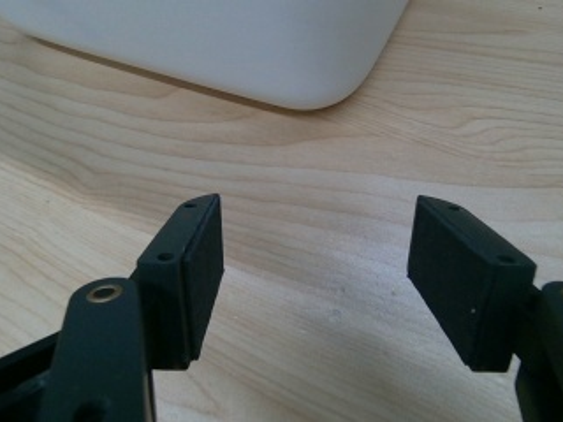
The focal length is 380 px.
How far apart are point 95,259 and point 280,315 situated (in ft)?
0.281

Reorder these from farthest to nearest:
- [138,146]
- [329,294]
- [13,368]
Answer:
1. [138,146]
2. [329,294]
3. [13,368]

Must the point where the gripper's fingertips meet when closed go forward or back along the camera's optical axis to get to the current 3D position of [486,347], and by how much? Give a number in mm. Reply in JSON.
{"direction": "back", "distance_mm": 38}

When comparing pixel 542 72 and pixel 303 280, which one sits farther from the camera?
pixel 542 72

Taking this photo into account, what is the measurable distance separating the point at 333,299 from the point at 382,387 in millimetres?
35

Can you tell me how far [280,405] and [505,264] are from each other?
9.4cm

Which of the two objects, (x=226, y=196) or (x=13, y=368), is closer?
(x=13, y=368)

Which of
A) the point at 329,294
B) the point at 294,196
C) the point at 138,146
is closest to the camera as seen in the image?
the point at 329,294

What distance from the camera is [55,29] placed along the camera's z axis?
21.2 centimetres

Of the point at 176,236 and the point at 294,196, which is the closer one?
the point at 176,236

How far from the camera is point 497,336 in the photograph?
74 millimetres

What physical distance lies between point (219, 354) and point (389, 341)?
0.063 m

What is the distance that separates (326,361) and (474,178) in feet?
0.329

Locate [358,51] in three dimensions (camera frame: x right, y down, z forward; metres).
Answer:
(0.032, -0.067, 0.161)

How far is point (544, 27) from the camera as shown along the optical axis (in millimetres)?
205

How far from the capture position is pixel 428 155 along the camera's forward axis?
6.83 inches

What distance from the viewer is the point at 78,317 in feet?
0.202

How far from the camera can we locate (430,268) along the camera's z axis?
0.092 meters

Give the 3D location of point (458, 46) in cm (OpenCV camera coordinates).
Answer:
(9.6, -8.9, 20.5)

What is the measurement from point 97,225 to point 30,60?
143 millimetres

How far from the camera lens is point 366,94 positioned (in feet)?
0.641

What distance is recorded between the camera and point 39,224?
180 mm

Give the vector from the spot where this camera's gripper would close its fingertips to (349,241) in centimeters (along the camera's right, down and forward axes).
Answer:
(1.8, 0.6, 4.5)

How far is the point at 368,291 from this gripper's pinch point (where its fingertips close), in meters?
0.048

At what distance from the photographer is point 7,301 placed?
16.3cm

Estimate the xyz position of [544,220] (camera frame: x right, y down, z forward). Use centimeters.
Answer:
(10.6, 0.4, 15.2)

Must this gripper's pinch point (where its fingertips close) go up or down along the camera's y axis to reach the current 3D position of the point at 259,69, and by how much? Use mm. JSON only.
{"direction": "up", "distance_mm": 70}
